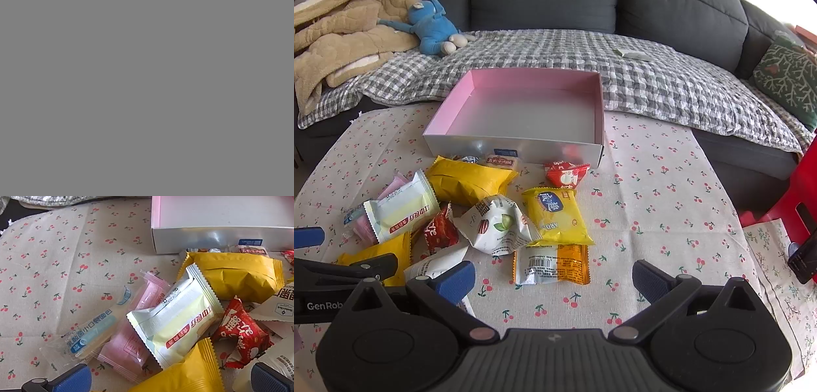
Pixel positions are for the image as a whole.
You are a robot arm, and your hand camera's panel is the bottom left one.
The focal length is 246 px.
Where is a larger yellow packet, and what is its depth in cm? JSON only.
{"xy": [237, 276], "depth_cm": 23.1}
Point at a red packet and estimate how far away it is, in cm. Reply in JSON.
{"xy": [240, 332], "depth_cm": 19.8}
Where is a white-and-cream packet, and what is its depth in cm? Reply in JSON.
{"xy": [178, 319], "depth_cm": 21.7}
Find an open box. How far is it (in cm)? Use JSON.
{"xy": [237, 211], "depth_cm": 36.0}
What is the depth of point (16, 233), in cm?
39.6
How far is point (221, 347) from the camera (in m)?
0.231
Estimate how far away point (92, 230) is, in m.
0.377
